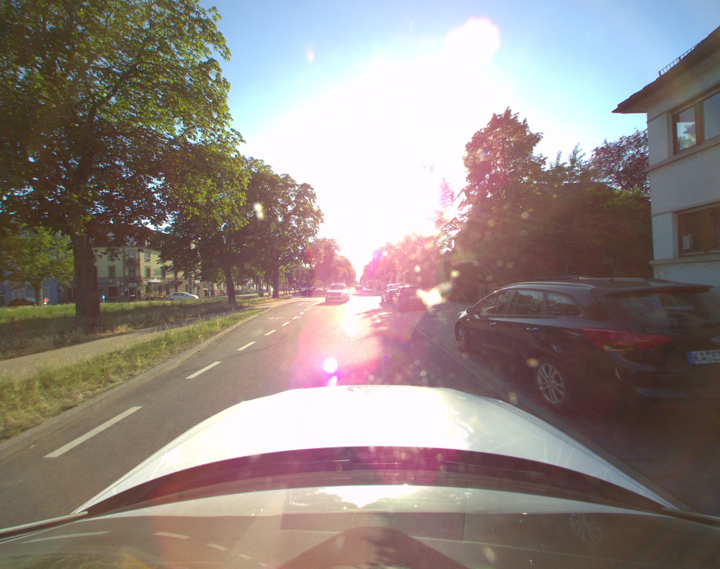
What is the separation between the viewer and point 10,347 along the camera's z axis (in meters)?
6.28

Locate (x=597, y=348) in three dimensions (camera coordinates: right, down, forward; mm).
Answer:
(2255, 626, 2619)

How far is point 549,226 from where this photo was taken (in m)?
12.8

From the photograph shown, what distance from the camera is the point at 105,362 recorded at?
5.00 meters

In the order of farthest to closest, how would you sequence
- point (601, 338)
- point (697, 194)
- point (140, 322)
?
point (140, 322) → point (697, 194) → point (601, 338)

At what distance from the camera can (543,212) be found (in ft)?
43.3

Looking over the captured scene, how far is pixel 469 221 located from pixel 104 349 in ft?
64.4

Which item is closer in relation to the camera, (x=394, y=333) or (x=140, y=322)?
(x=394, y=333)

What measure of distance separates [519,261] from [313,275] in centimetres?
5666

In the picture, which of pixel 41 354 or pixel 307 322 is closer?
pixel 41 354

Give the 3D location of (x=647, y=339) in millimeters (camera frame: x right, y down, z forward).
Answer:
(2583, 513, 2460)

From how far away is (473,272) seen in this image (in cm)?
1459

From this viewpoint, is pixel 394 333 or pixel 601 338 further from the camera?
pixel 394 333

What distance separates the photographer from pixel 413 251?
32.1 meters

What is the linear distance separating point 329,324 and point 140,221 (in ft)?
26.4

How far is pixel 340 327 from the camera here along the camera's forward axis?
9.70 metres

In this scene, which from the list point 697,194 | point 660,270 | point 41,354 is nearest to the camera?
point 41,354

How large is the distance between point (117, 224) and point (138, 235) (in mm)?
791

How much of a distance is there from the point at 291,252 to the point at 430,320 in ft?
72.4

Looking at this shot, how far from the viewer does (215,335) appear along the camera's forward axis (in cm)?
804

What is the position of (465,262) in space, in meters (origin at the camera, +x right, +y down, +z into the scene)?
(5.81, -1.17, 15.60)

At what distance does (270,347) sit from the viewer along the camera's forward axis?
6828 mm

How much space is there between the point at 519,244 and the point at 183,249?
20160 millimetres
